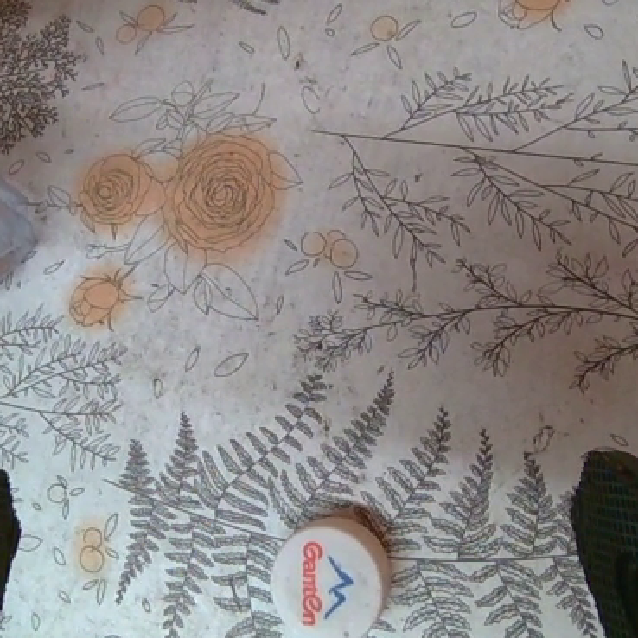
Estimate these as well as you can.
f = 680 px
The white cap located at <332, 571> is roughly 3 centimetres across.
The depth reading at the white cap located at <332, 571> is 18 centimetres.
